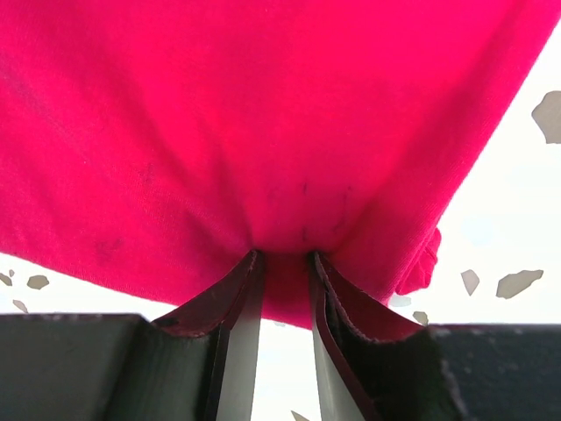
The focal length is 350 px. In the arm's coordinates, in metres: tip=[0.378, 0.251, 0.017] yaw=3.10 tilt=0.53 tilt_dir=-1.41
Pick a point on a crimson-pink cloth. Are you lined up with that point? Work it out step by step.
Crimson-pink cloth: pixel (180, 135)
Where the gripper would land: (284, 256)
Gap right in the image: about -0.042 m
Gap up in the image: about 0.051 m
Image right, in the arm's axes = (cos(yaw), sin(yaw)) = (cos(3.10), sin(3.10)) = (-0.999, 0.042)
Image up, in the arm's axes = (-sin(yaw), cos(yaw)) = (-0.042, -0.999)
Move = gap right * image right + gap up * image up = -0.042 * (-0.999, 0.042) + 0.051 * (-0.042, -0.999) = (0.040, -0.053) m
Goal = tip + move = (0.378, 0.251) + (0.040, -0.053) = (0.418, 0.198) m
Distance to move = sqrt(0.040^2 + (-0.053)^2) = 0.066 m
Lined up (within 0.02 m)? 0.066 >= 0.02, so no
